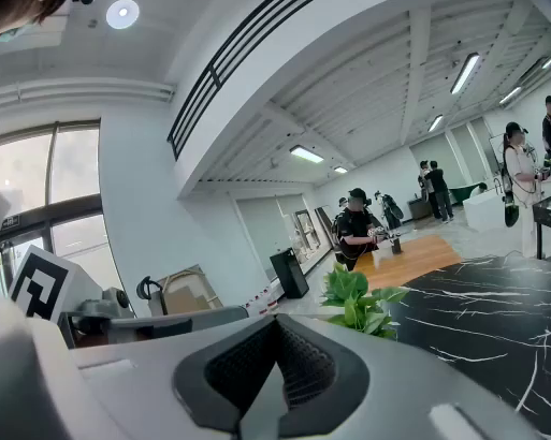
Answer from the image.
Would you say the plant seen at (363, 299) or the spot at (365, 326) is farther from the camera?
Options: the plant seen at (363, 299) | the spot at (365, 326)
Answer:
the plant seen at (363, 299)
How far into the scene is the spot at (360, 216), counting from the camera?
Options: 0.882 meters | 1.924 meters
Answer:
1.924 meters
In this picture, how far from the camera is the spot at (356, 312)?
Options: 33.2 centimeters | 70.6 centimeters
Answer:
33.2 centimeters
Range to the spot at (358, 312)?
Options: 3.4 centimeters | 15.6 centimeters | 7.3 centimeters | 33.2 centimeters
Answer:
33.2 centimeters
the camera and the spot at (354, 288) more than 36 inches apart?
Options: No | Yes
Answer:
No
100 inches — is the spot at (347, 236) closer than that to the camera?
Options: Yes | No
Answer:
Yes
